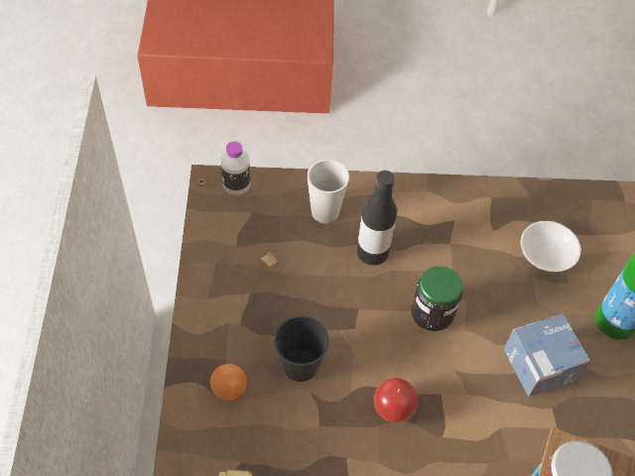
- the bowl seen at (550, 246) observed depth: 1.66 metres.
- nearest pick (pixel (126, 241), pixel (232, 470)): Pixel (232, 470).
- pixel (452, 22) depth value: 2.95 metres.
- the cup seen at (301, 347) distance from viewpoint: 1.52 metres.
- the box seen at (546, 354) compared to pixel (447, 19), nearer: The box seen at (546, 354).
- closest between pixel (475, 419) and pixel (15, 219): Pixel (475, 419).
